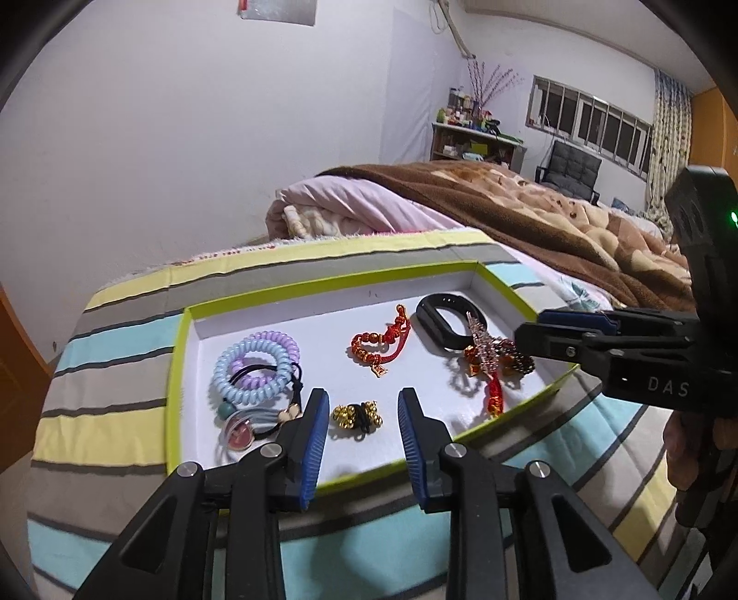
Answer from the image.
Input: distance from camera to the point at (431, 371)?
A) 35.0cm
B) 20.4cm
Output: B
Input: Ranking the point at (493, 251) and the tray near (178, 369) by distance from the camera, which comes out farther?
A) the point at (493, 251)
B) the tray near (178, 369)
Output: A
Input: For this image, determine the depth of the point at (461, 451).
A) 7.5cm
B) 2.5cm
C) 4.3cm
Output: A
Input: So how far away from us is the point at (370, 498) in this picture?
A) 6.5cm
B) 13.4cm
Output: B
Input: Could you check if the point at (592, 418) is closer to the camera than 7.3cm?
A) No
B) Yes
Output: A
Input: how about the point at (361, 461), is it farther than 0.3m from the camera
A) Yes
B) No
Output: B
